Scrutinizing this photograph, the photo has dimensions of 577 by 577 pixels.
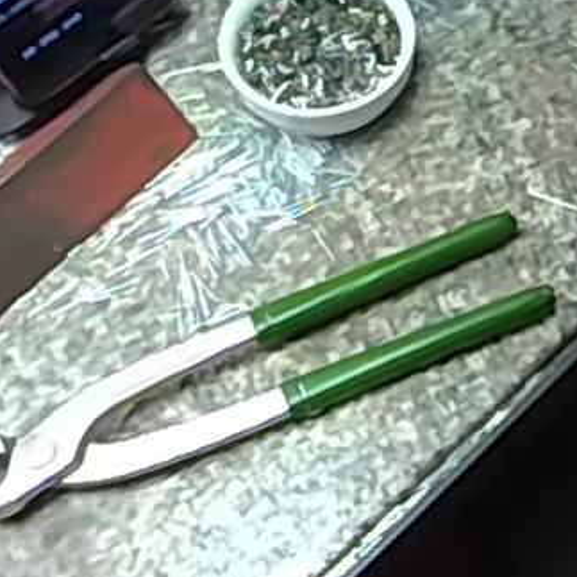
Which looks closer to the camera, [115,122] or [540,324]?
[540,324]

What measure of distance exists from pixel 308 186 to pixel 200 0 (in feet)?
0.341

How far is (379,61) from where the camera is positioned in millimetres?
429

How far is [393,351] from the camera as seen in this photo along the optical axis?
1.282 ft

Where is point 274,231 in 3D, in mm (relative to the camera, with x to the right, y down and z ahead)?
(-5, -21, 424)

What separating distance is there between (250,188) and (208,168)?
20mm

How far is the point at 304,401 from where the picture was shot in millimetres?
382

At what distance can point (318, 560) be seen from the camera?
37.1cm

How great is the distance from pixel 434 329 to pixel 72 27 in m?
0.178

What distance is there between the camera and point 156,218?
0.432m

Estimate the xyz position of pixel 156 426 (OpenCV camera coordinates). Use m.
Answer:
(-0.044, 0.046, 0.398)

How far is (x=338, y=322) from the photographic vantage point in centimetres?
40.4

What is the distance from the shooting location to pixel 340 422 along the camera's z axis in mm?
388

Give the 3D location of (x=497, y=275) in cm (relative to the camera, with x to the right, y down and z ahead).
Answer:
(7.5, -0.4, 40.3)

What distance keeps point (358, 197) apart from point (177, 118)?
3.06 inches

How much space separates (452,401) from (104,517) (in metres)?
0.120

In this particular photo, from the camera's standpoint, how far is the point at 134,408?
403 mm

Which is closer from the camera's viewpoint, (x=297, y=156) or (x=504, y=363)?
(x=504, y=363)

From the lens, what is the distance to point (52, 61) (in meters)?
0.436
